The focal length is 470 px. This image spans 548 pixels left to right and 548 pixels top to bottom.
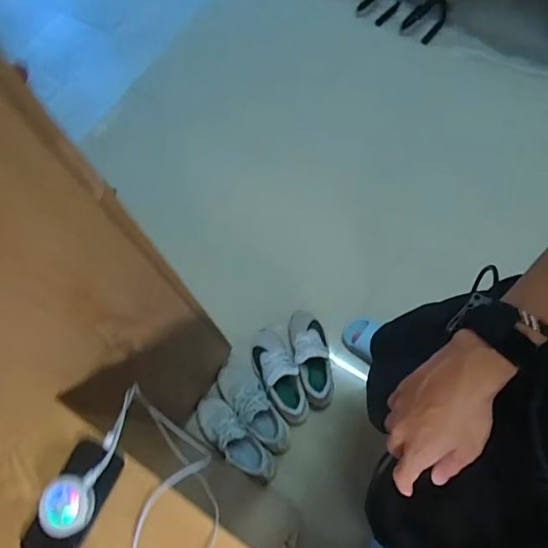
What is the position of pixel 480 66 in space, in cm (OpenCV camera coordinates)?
(76.5, -76.8, 172.6)

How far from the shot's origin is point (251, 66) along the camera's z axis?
185.9cm

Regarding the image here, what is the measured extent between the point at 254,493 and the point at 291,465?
32.2 cm

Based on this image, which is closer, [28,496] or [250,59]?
[28,496]

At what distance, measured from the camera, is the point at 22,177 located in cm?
41.4

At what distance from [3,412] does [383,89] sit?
5.794 ft

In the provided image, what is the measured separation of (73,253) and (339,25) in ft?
5.423

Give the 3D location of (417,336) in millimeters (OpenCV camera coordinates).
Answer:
(208, 91, 676)

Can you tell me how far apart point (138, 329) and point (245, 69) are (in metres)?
1.436

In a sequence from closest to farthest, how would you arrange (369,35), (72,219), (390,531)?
1. (72,219)
2. (390,531)
3. (369,35)

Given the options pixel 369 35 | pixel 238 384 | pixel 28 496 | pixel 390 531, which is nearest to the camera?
pixel 28 496

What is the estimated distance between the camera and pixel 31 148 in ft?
1.342

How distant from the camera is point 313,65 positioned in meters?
1.863

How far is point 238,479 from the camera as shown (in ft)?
3.773

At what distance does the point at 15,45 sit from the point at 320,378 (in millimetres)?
1948

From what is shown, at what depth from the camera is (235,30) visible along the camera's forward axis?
1842mm

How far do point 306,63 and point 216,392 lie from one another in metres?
1.335

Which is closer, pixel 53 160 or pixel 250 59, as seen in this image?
pixel 53 160

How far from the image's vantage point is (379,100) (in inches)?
74.67

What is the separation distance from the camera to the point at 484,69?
172.2 cm

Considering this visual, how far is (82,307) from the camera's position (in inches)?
23.54

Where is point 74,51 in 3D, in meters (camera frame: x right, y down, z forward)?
(-0.873, -0.972, 2.036)

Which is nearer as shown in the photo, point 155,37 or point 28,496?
point 28,496
